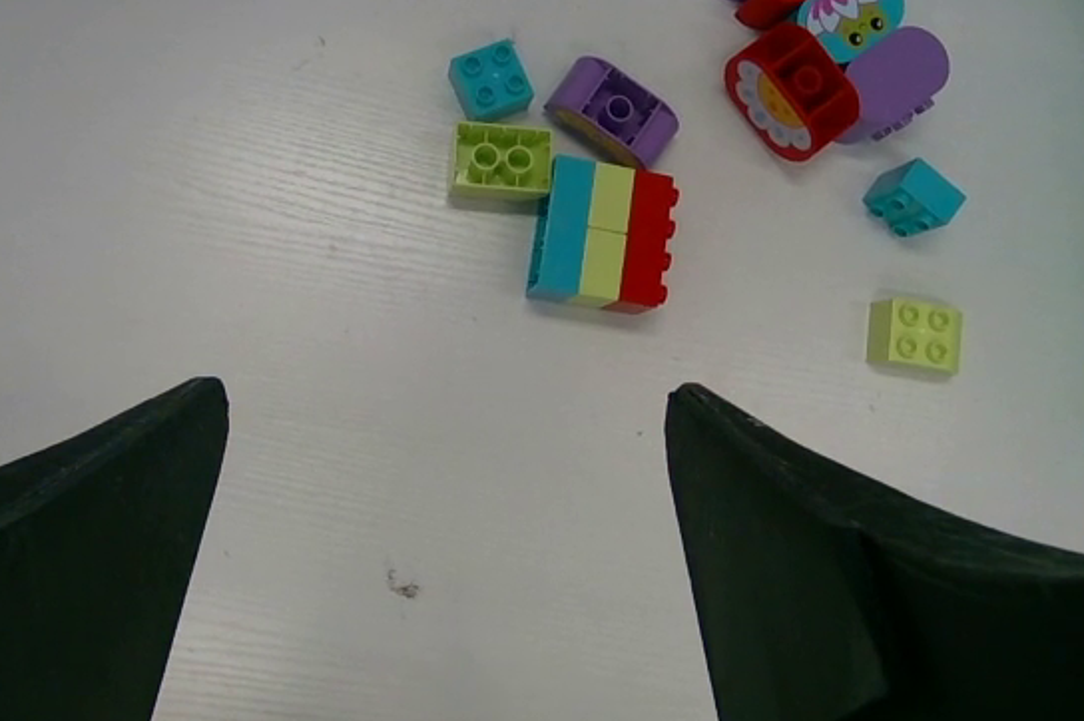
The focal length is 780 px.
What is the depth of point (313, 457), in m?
0.361
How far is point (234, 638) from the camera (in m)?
0.347
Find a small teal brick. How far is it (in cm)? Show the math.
Pixel: (487, 76)
Opposite edges: (477, 50), (504, 117)
Size in pixels = sqrt((504 - 477)^2 + (117 - 50)^2) = 72 px
Physical size: about 3.4 cm
Distance from the camera = focal length * physical size / size in pixels = 780 * 3.4 / 72 = 36.8 cm
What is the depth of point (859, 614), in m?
0.073
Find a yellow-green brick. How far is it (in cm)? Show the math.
Pixel: (917, 335)
Opposite edges: (870, 327), (958, 340)
Size in pixels = sqrt((958 - 870)^2 + (340 - 327)^2) = 89 px
Physical size: about 4.2 cm
Distance from the camera = focal length * physical size / size in pixels = 780 * 4.2 / 89 = 36.8 cm
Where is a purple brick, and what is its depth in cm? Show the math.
Pixel: (598, 102)
Opposite edges: (564, 80), (662, 148)
Size in pixels = sqrt((662 - 564)^2 + (148 - 80)^2) = 119 px
Physical size: about 5.8 cm
Distance from the camera = focal length * physical size / size in pixels = 780 * 5.8 / 119 = 38.0 cm
